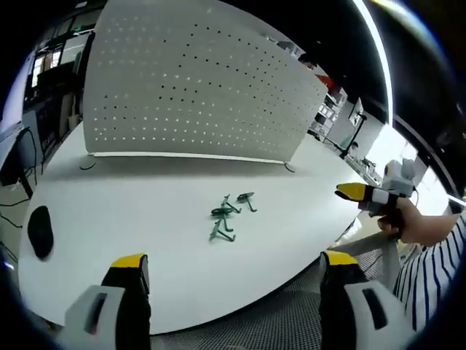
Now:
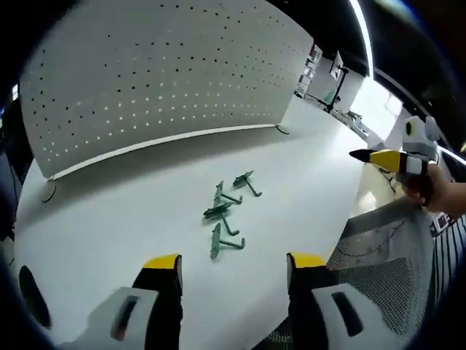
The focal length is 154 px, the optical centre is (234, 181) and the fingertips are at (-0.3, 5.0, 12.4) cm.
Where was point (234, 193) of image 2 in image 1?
[236, 205]
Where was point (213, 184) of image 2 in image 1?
[222, 195]
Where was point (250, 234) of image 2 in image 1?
[241, 234]
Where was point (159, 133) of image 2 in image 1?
[183, 148]
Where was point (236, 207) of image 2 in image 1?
[235, 214]
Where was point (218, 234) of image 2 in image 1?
[217, 226]
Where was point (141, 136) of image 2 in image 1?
[169, 147]
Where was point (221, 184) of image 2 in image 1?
[228, 196]
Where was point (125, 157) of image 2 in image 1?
[156, 159]
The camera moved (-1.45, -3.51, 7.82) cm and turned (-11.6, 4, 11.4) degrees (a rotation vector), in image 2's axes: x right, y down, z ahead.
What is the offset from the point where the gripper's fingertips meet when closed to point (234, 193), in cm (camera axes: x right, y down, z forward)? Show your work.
In image 1: (236, 205)
Lens distortion: small
Without the rotation = (236, 205) rotated by (11.6, -4, -11.4) degrees = (227, 174)
Parallax in y = 174 - 193 = -19 px
Pixels from centre = 174 - 181 = -7 px
Depth = (focal length * move down - pixels from centre * move ahead) / parallax = (154 * (-3.51) - (-7) * 7.82) / (-19) = (-540.54 - (-54.74)) / (-19) = -485.8 / (-19) = 25.6 cm
Right of the camera = (x - centre x) * depth / focal length = (234 - 234) * 25.6 / 154 = 0.0 cm
Down from the camera = (y - centre y) * depth / focal length = (193 - 181) * 25.6 / 154 = 2.0 cm
Offset = (right, down, depth) - fingertips = (0.0, 2.0, 25.6) - (-0.3, 5.0, 12.4) = (0.3, -3.0, 13.2) cm
Is that point where the fingertips would close? no
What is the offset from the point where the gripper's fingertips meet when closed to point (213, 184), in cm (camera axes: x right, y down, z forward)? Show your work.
In image 1: (222, 195)
Lens distortion: small
Without the rotation = (222, 195) rotated by (11.6, -4, -11.4) degrees = (211, 167)
Parallax in y = 167 - 184 = -17 px
Pixels from centre = 167 - 181 = -14 px
Depth = (focal length * move down - pixels from centre * move ahead) / parallax = (154 * (-3.51) - (-14) * 7.82) / (-17) = (-540.54 - (-109.48)) / (-17) = -431.06 / (-17) = 25.4 cm
Right of the camera = (x - centre x) * depth / focal length = (213 - 234) * 25.4 / 154 = -3.5 cm
Down from the camera = (y - centre y) * depth / focal length = (184 - 181) * 25.4 / 154 = 0.5 cm
Offset = (right, down, depth) - fingertips = (-3.5, 0.5, 25.4) - (-0.3, 5.0, 12.4) = (-3.2, -4.5, 13.0) cm
Is that point where the fingertips would close? no
